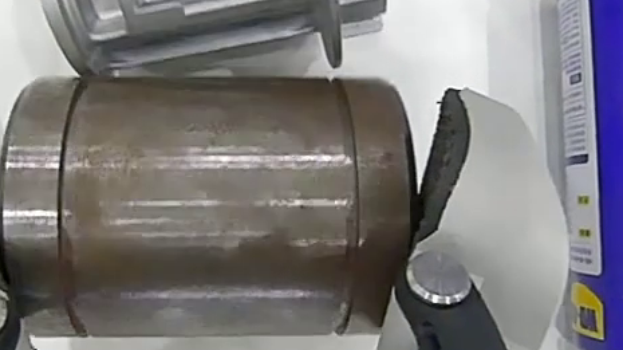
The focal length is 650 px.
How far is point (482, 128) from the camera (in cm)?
10.0
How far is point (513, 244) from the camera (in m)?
0.090
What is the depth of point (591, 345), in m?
0.128
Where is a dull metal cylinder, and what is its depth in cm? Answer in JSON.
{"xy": [156, 207], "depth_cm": 10.4}
